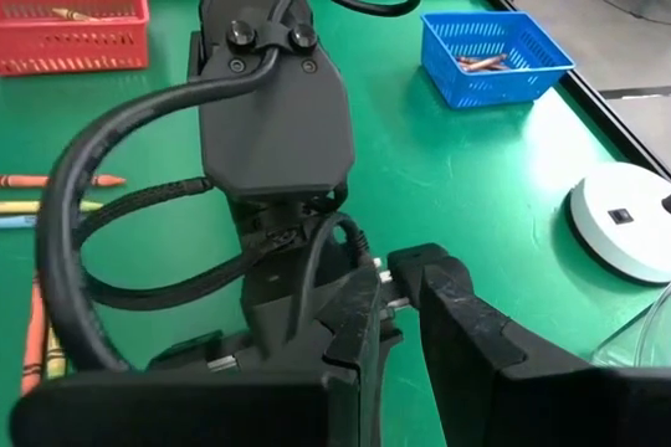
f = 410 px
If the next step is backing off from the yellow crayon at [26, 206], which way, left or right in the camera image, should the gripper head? Right.
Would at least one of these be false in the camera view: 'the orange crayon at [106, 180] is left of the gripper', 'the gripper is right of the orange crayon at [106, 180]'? No.
